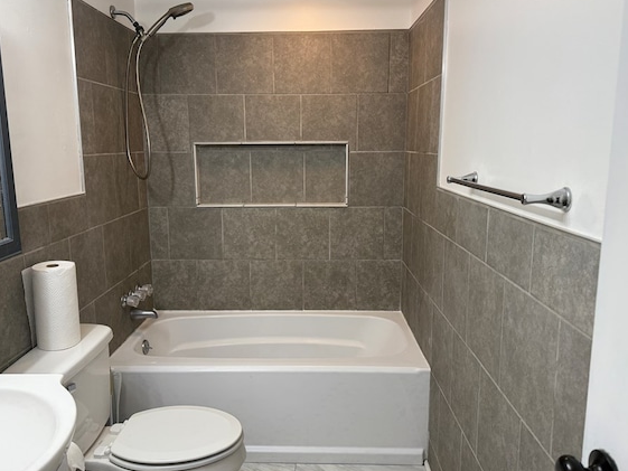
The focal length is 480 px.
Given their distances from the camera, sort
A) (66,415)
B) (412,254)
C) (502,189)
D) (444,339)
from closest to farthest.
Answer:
1. (66,415)
2. (502,189)
3. (444,339)
4. (412,254)

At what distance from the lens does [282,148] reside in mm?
2979

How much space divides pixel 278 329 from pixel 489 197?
6.16ft

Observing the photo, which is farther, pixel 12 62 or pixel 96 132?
pixel 96 132

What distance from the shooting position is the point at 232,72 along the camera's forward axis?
2.79 meters

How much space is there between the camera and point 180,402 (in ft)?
7.65

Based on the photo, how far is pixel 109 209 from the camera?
7.76 feet

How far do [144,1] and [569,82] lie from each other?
2472mm

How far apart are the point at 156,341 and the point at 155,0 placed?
77.5 inches

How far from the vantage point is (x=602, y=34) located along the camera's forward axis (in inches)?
35.9

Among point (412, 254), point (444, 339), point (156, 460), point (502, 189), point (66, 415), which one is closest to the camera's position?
point (66, 415)

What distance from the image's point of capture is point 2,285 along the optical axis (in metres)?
1.57

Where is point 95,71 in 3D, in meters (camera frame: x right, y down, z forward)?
(-1.02, -0.77, 2.22)

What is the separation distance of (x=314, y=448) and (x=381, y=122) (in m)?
1.81

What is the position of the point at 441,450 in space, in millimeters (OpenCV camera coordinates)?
(546, 921, 2112)

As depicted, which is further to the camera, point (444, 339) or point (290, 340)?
point (290, 340)

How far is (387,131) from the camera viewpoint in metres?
2.86

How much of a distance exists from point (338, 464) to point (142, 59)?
7.99 feet

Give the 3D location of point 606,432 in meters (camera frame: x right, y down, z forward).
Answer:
(0.40, 0.27, 0.68)

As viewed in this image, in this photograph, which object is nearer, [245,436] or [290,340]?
[245,436]

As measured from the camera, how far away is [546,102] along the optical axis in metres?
1.14

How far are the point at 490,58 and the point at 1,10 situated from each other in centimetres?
158

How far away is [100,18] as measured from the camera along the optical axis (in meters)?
2.26
